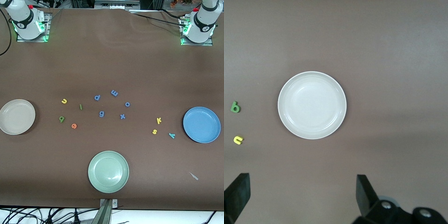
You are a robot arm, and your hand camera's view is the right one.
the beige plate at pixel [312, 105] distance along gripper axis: 15.1 inches
